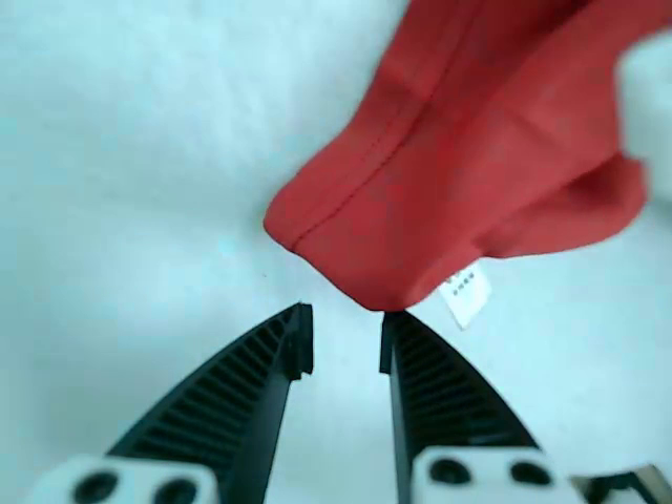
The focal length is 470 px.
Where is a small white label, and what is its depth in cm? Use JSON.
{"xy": [467, 295], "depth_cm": 17.3}
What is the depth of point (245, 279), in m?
0.169
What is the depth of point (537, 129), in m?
0.137
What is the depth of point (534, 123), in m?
0.137
